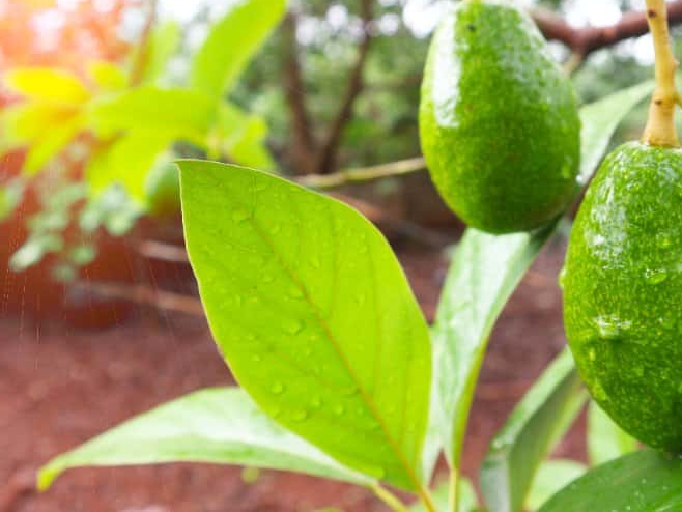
measured distance pixel [662, 377] to the green avocado near [661, 297] - 27mm.
distance from pixel [494, 51] to the blurred leaf near [492, 288] - 113mm.
the green avocado near [661, 297] depth estimate - 318mm.
depth offset the blurred leaf near [492, 288] relative to pixel [646, 261] - 117mm.
point-to-point distance pixel [646, 261]–pixel [588, 283] - 21mm.
sensor-to-pixel [494, 51] distance - 373mm.
